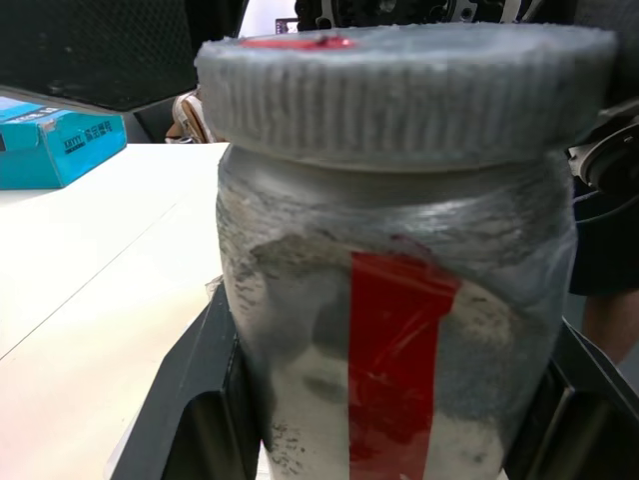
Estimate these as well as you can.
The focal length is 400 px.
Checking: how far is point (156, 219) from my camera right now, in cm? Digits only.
46
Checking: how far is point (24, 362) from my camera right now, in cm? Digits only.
27
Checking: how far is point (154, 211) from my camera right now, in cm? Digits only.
48
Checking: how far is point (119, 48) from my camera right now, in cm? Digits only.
6
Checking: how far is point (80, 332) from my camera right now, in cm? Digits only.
29
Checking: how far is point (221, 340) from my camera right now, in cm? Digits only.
6
